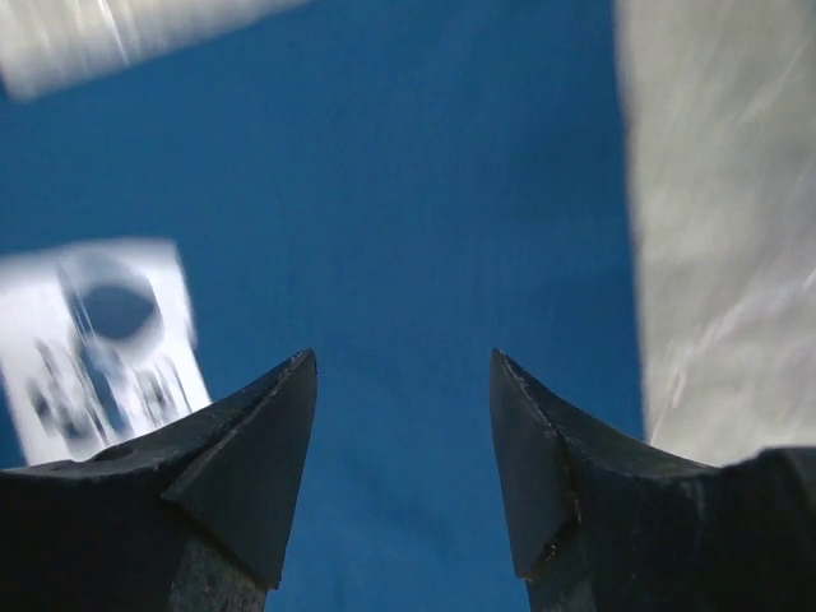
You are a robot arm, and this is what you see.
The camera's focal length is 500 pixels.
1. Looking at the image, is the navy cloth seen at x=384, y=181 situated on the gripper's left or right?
Left
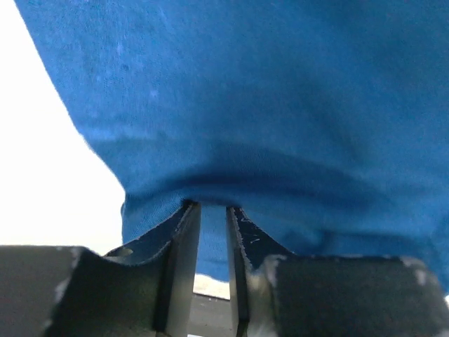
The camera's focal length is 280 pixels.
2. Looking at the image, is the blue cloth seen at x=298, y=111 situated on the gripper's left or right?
Right
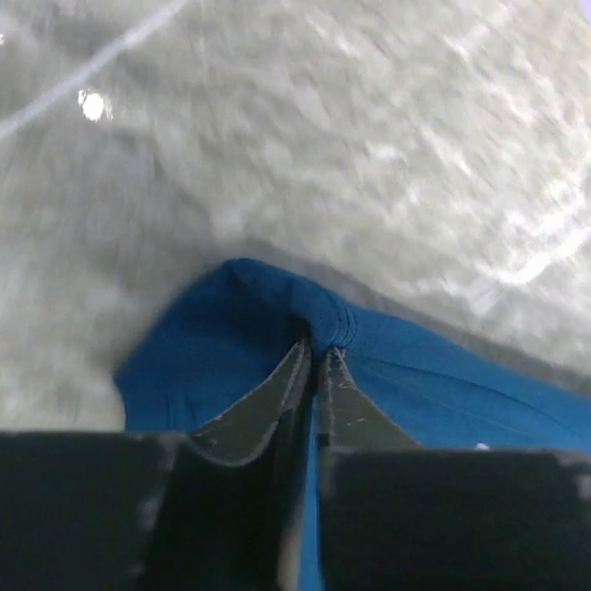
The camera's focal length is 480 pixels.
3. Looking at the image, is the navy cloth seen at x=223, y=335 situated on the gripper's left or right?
Left
